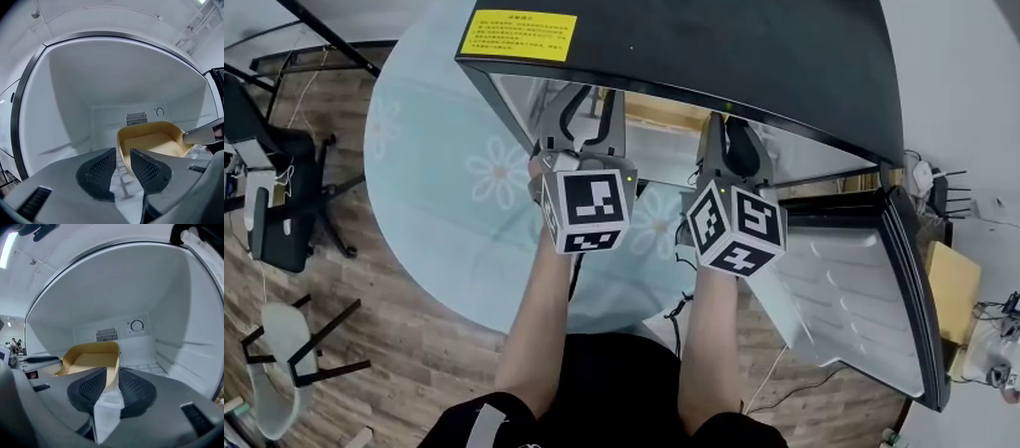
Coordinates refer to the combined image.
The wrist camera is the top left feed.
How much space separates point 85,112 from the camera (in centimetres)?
18.8

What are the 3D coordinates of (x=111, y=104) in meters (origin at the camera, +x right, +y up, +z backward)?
(-0.003, 0.027, -0.236)

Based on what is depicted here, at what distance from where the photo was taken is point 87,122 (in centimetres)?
19.7

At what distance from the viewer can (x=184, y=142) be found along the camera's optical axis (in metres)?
0.105

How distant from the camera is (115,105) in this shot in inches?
9.91

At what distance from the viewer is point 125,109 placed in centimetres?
25.4

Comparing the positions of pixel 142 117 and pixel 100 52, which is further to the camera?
pixel 142 117

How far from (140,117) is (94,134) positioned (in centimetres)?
18.2

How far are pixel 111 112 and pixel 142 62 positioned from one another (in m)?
0.190

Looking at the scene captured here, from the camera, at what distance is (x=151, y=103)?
0.851 ft

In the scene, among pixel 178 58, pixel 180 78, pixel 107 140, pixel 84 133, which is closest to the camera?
pixel 178 58

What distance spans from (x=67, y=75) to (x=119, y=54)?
7.7 cm

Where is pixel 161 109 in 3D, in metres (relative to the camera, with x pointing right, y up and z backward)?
(0.219, 0.012, -0.262)

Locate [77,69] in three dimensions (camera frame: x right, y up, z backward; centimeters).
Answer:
(-5.0, 5.8, -8.4)

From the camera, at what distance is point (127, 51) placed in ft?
0.214

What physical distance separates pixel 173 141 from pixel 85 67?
242mm

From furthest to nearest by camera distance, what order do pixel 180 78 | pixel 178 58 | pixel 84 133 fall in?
1. pixel 84 133
2. pixel 180 78
3. pixel 178 58

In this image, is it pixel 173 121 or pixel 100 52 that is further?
pixel 173 121

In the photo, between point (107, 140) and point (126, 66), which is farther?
point (107, 140)

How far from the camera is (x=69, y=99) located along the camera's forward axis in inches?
4.43

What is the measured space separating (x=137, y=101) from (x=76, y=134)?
20.5cm

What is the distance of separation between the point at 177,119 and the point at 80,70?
35.3 cm

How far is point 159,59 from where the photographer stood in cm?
7.0
